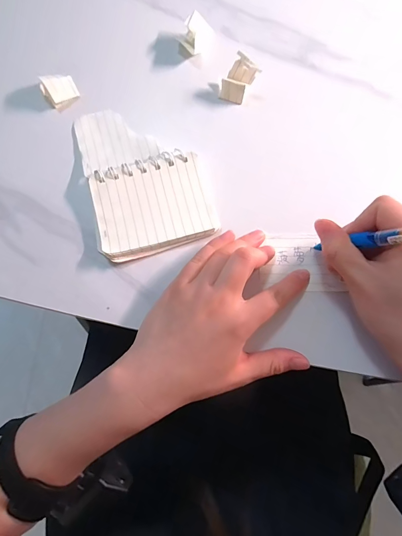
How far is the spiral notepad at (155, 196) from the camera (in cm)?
28.7
